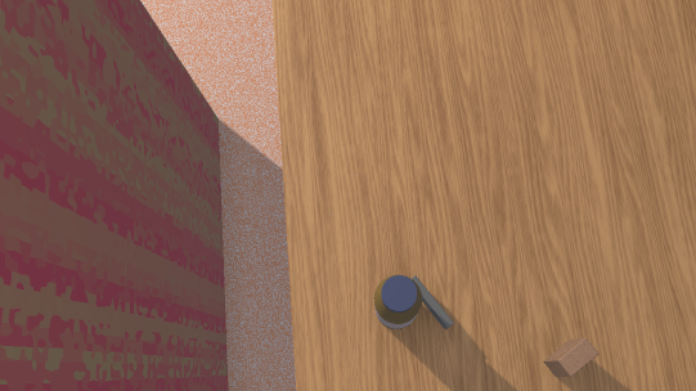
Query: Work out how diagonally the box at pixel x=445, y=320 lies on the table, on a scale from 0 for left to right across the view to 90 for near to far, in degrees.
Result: about 53°
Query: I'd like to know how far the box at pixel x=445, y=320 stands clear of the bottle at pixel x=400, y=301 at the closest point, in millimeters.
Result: about 4 millimeters
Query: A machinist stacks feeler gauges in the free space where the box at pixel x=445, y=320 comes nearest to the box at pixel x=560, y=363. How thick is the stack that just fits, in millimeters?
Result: about 99 millimeters
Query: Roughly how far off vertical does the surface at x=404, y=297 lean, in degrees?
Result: about 90°
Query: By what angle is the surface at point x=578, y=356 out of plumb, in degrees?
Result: about 89°
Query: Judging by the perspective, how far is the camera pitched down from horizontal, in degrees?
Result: about 73°
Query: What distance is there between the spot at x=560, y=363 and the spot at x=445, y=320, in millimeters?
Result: about 114 millimeters
